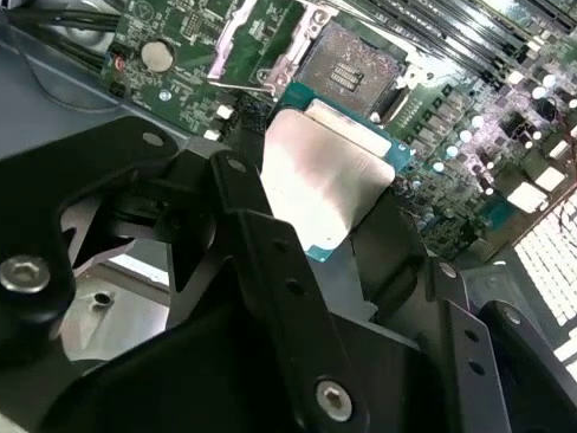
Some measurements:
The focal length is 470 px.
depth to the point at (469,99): 12.4 inches.
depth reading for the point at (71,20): 11.9 inches.
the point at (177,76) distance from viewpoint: 12.2 inches.
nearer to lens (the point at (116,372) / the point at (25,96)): The point at (116,372).
